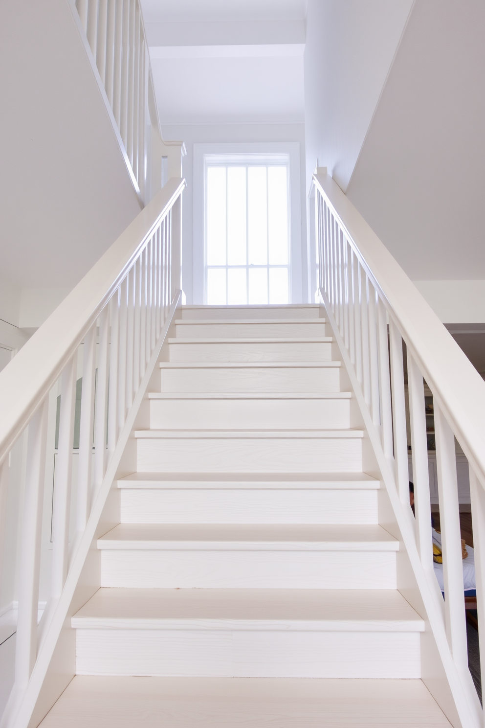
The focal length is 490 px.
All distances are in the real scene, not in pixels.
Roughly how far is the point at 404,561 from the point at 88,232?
2.25 metres

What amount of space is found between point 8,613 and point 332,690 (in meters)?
3.35

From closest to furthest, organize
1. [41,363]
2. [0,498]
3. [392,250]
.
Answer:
[0,498] < [41,363] < [392,250]

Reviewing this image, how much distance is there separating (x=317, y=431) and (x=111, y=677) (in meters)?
1.02

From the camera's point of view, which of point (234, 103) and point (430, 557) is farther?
point (234, 103)

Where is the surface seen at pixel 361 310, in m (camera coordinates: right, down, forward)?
(0.45, -0.20, 1.82)

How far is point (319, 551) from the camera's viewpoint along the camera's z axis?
4.43ft

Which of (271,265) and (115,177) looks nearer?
(115,177)

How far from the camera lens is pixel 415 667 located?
1144 mm

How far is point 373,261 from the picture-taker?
57.4 inches

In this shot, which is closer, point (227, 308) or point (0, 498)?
point (0, 498)

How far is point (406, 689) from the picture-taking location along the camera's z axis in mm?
1095

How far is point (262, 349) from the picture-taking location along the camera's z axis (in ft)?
8.18

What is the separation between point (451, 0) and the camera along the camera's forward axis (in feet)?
4.07

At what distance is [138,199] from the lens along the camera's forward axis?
2.50m

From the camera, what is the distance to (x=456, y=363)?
0.97 m

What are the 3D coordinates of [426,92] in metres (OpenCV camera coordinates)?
(0.59, -0.88, 1.57)

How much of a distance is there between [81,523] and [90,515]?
0.05m

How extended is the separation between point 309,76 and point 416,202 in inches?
86.5

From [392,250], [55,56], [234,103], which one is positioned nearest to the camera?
[55,56]

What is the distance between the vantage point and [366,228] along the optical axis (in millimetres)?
1692

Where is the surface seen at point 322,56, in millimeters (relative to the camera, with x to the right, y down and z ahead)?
(528, -2017, 3184)

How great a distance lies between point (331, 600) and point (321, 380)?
1.16 m
